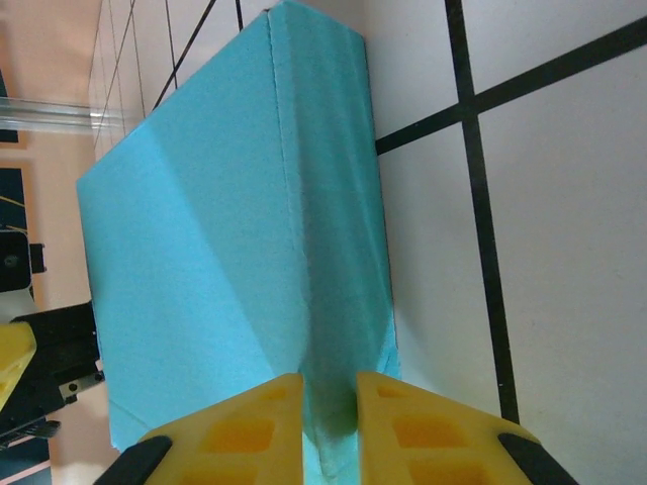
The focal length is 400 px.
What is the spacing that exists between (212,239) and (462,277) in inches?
2.75

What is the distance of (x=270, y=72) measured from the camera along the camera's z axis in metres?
0.090

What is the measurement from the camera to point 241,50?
96 millimetres

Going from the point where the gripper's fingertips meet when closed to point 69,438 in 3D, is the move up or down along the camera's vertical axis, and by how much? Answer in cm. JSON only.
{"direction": "down", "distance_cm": 30.5}

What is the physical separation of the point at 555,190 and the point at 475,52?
33 mm

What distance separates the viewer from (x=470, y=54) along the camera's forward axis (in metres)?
0.081

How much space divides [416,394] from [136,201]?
132 mm

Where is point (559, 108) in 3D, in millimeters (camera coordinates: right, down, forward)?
(41, -24, 68)

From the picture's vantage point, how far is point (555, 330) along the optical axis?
72 millimetres

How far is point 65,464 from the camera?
69.4cm

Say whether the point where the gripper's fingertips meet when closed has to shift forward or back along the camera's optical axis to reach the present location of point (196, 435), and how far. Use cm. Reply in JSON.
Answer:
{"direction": "back", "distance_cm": 2.9}

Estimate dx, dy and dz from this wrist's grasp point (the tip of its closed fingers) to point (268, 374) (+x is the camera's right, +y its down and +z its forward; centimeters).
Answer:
(-1.6, -0.2, 0.9)

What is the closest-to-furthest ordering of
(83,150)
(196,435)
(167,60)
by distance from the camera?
(196,435), (167,60), (83,150)

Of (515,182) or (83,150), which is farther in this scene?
(83,150)

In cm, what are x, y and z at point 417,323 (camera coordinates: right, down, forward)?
(2.4, 1.9, 10.0)

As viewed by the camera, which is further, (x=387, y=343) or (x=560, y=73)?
(x=387, y=343)

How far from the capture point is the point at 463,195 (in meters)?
0.085

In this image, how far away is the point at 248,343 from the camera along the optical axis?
10.8cm

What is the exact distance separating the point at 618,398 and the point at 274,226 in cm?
7.3

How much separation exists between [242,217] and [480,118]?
0.199ft

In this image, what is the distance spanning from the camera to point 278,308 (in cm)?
9.6

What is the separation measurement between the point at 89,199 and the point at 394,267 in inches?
7.01

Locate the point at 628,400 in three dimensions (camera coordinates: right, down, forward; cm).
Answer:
(4.9, 2.5, 6.4)

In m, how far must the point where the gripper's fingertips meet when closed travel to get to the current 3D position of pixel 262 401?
0.023

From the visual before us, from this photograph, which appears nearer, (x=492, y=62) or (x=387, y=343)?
(x=492, y=62)

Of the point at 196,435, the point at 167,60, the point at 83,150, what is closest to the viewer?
the point at 196,435

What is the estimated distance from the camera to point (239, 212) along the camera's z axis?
0.342ft
